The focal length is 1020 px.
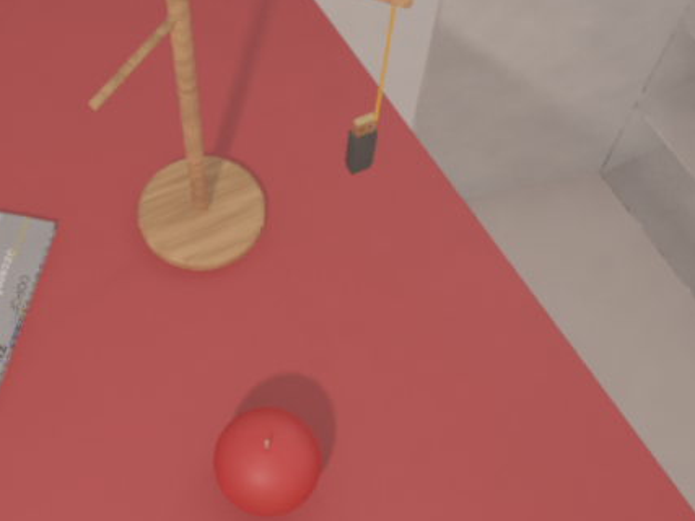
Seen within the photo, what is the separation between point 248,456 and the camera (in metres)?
0.726

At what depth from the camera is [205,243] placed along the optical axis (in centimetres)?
87.0

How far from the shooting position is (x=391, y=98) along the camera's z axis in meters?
2.049

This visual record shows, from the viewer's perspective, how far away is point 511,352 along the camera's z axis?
0.858 m

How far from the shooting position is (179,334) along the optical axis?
844 mm

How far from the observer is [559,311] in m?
1.854

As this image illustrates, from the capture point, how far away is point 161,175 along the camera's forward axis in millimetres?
899

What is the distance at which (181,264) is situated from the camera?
86.4 centimetres
